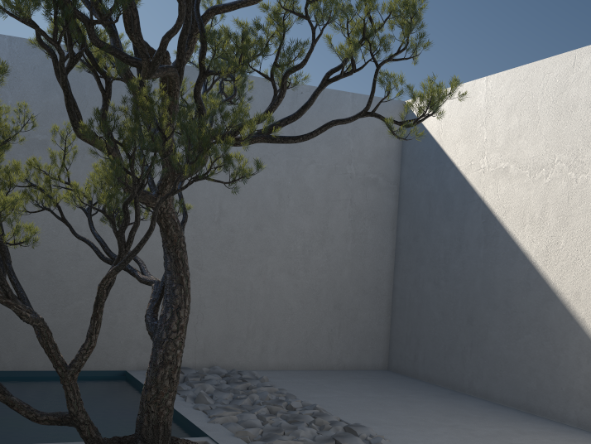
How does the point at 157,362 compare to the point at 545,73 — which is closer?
the point at 157,362

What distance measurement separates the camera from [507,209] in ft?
20.0

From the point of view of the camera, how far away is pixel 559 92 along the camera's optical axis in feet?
18.7

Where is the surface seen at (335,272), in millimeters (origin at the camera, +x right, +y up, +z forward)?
(396, -496, 7245)

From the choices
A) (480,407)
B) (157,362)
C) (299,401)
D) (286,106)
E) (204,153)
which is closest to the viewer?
(204,153)

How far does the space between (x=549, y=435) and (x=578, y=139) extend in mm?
2139

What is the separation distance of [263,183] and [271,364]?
172 centimetres

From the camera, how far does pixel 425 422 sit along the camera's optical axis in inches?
200

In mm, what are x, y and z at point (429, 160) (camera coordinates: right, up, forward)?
(1282, 589, 7143)

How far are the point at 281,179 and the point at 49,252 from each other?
224 centimetres

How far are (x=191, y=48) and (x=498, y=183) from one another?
3.65 metres

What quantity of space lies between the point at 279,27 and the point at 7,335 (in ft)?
13.8

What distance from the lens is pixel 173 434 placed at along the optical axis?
4.41 meters

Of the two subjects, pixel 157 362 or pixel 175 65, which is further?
pixel 157 362

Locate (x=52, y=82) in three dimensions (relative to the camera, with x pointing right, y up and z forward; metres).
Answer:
(-2.04, 1.17, 6.14)

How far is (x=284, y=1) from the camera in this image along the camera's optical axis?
285cm

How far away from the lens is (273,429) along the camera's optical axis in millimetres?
4372

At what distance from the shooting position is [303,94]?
23.4ft

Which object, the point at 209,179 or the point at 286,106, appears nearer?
the point at 209,179

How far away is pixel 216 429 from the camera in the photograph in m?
4.42

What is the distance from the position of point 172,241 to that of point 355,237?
394 cm

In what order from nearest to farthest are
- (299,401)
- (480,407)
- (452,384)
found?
(299,401)
(480,407)
(452,384)

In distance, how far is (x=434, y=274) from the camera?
6.90 metres
